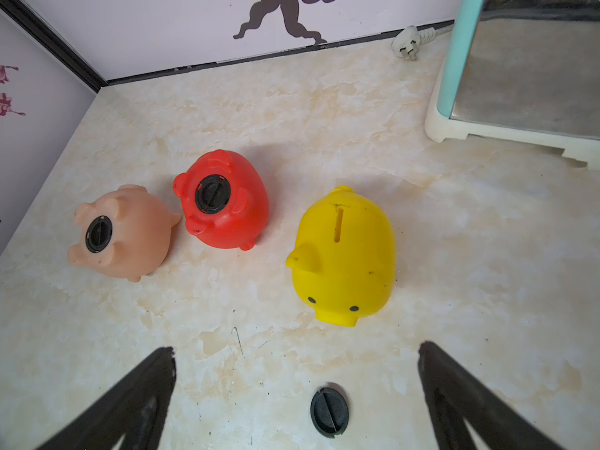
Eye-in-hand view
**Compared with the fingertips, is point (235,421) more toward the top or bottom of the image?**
bottom

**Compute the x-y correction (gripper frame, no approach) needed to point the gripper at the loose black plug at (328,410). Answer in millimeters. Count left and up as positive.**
[-31, -184]

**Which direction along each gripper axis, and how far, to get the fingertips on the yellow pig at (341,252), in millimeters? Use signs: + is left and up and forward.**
[-36, -29, 110]

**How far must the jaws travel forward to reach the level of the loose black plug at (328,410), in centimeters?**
8.1

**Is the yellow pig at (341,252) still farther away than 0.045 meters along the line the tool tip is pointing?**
yes

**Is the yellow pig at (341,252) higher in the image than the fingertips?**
yes

